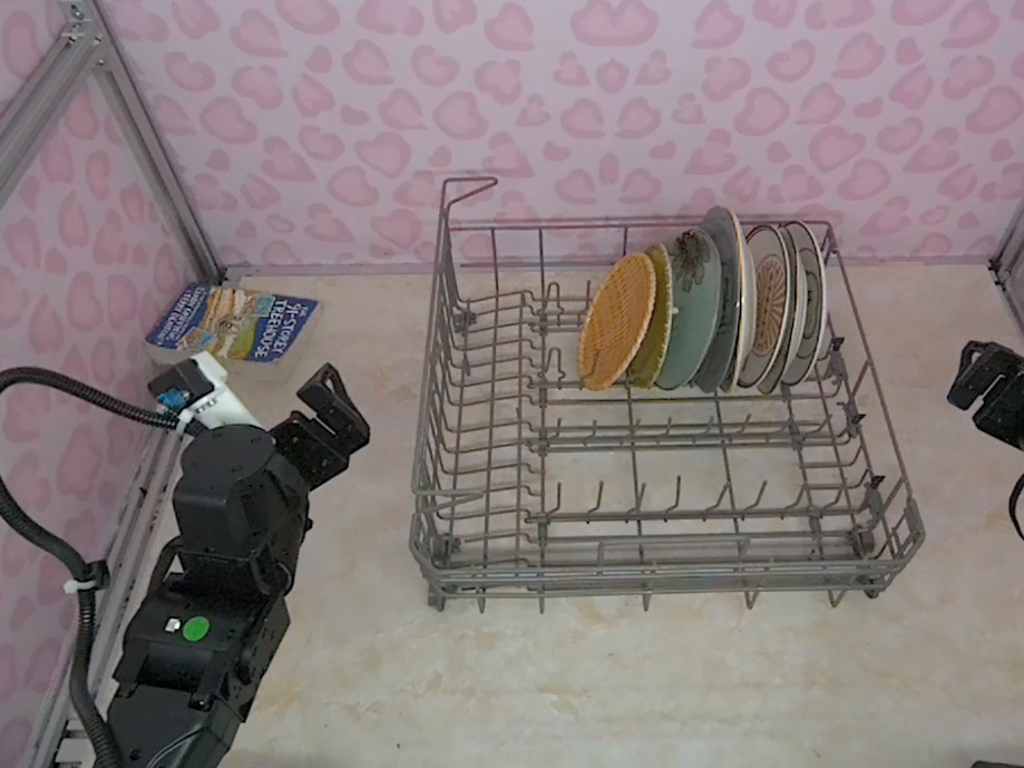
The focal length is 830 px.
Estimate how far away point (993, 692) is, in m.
0.836
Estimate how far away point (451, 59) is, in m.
1.014
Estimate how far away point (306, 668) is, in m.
0.868
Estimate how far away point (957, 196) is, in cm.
117.5
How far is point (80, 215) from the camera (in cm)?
96.9
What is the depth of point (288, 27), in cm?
98.0
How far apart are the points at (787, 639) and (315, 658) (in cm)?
49.4
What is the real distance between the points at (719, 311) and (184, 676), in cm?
62.3
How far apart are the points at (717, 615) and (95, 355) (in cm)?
78.2
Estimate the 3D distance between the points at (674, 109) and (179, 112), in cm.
63.0
